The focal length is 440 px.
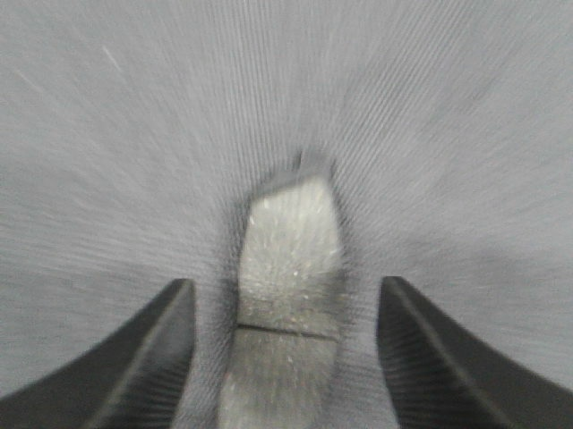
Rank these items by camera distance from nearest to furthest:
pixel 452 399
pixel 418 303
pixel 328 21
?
pixel 452 399 < pixel 418 303 < pixel 328 21

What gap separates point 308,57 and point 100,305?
107 millimetres

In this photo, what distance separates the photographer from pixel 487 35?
0.139m

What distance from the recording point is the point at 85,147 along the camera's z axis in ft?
0.473

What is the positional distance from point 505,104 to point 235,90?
0.086 m

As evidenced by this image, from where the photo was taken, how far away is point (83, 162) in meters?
0.145

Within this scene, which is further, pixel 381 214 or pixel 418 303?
pixel 381 214

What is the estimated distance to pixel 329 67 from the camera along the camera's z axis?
0.461 ft

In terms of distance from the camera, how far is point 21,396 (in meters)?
0.066

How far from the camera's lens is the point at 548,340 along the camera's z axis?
0.493ft

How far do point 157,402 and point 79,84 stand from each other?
0.102m

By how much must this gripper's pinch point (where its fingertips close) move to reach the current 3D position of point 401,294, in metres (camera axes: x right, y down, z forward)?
(0.027, -0.008, -0.015)

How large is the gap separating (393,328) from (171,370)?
0.171 ft

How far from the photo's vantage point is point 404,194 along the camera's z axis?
14.5 cm

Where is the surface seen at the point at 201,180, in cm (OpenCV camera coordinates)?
(-2.8, -0.7, 14.5)

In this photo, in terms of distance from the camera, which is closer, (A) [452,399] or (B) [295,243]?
(A) [452,399]

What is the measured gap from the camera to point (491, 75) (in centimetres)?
14.1

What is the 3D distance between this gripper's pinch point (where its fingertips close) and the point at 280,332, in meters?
0.029

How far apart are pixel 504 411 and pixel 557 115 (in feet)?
0.368

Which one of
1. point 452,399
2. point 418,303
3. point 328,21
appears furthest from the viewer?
point 328,21

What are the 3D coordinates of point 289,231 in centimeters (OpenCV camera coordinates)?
(0.1, 1.0, 14.4)

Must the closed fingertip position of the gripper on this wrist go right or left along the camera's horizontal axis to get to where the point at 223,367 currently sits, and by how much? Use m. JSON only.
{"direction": "left", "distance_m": 0.022}

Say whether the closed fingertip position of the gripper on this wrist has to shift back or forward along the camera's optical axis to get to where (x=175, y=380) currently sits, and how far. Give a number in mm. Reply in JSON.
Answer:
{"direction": "back", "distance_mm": 19}

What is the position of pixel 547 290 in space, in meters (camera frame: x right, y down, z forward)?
(0.087, 0.029, 0.148)

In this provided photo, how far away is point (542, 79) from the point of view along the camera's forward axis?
0.461 feet

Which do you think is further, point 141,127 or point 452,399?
point 141,127

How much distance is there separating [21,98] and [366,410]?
15.5cm
